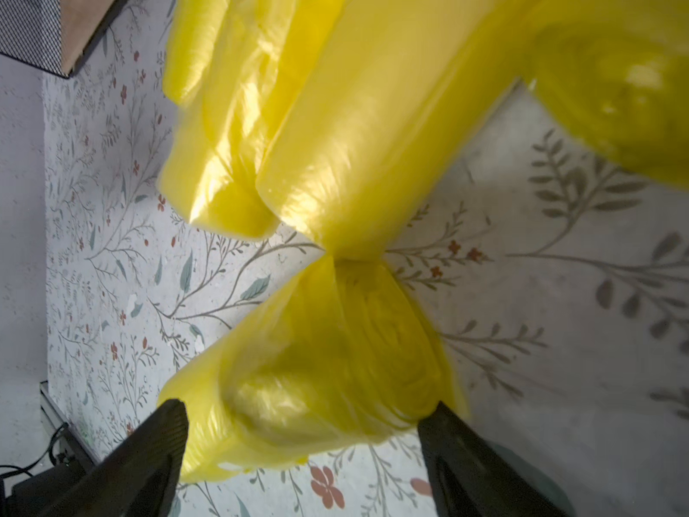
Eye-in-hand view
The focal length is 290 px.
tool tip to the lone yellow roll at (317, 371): 0.018m
